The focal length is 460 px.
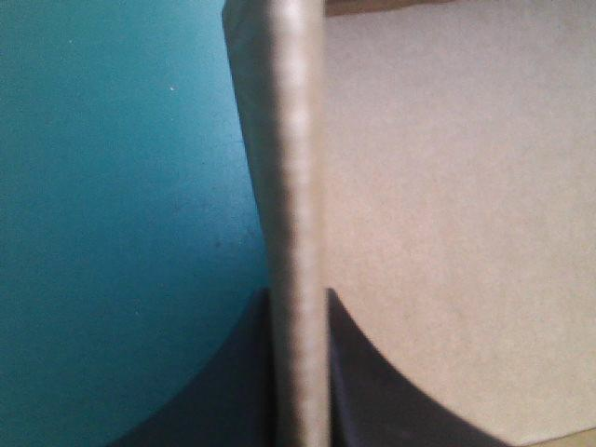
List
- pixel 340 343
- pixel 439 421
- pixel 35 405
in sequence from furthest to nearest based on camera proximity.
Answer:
pixel 35 405
pixel 340 343
pixel 439 421

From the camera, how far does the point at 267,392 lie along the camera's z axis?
75 millimetres

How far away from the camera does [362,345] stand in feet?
0.288

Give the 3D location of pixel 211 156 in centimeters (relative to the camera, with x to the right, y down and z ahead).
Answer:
(-5.2, -2.7, 28.7)

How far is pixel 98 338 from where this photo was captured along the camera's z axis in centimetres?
27.6

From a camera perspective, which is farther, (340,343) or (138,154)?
(138,154)

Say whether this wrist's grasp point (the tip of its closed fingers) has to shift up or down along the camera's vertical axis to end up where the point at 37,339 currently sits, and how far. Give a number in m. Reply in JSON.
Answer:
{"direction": "down", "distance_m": 0.050}

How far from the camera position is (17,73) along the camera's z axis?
0.917ft

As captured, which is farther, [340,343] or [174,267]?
[174,267]

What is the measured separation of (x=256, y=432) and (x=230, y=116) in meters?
0.245

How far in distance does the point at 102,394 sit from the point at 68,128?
0.160 m

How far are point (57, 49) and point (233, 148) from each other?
121mm

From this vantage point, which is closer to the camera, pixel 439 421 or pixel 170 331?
pixel 439 421

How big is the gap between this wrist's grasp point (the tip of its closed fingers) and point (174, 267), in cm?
17.9

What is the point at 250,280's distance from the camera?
0.285 metres

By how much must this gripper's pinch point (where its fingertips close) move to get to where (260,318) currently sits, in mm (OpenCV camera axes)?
(-9, -6, -22)

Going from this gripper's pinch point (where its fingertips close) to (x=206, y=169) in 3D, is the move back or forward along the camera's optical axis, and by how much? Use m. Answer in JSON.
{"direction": "forward", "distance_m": 0.166}

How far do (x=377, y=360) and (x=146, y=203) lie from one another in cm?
22.8

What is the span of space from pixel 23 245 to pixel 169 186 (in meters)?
0.090

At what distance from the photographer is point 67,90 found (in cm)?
28.2

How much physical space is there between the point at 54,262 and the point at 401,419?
0.867 feet

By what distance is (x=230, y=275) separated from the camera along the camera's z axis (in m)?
0.284

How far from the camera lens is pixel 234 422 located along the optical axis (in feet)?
0.207

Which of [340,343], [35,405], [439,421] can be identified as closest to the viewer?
[439,421]

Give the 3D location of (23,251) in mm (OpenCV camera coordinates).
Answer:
(-160, 31, 274)

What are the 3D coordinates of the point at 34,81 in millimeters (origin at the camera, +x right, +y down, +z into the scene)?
(-156, -72, 280)

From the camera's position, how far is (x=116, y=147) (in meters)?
0.283
